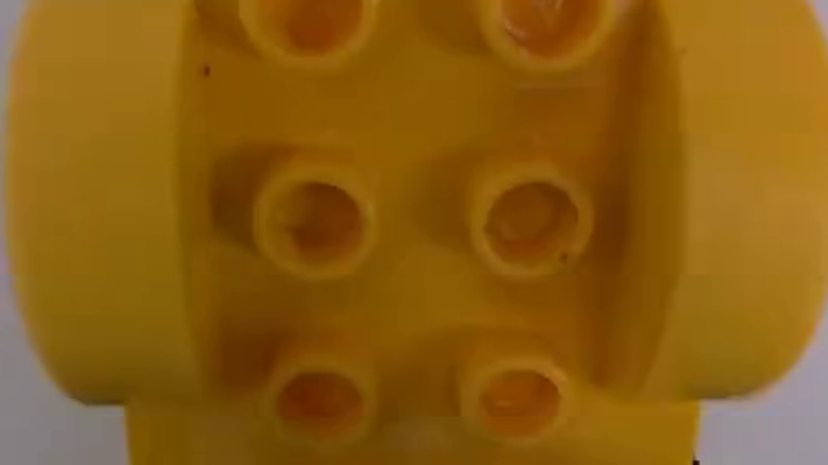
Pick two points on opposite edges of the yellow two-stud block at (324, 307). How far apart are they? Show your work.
Actual size ~ 5.7 cm
Edge pixels: (21, 307), (820, 307)
Apparent size = 820 - 21 = 799 px
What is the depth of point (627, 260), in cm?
7.0
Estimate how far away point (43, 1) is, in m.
0.060
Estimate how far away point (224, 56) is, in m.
0.066
